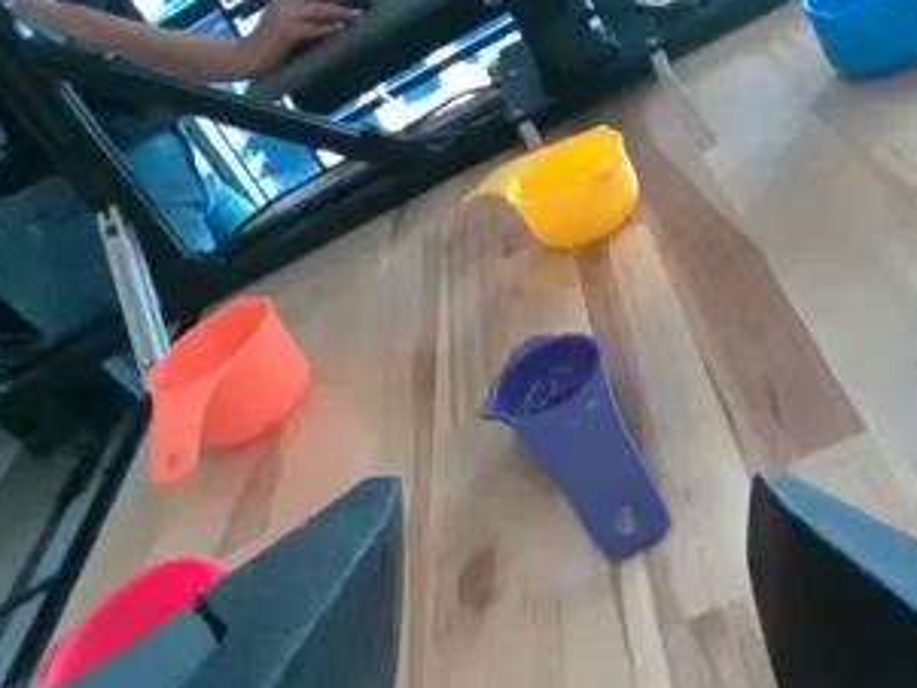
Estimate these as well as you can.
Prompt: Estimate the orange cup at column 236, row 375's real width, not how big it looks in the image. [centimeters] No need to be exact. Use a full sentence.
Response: The physical width of the orange cup at column 236, row 375 comes out to 9 cm.

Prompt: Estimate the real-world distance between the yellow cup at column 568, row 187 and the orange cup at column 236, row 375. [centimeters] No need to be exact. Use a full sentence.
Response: The segment joining the yellow cup at column 568, row 187 and the orange cup at column 236, row 375 has a length of 22 cm.

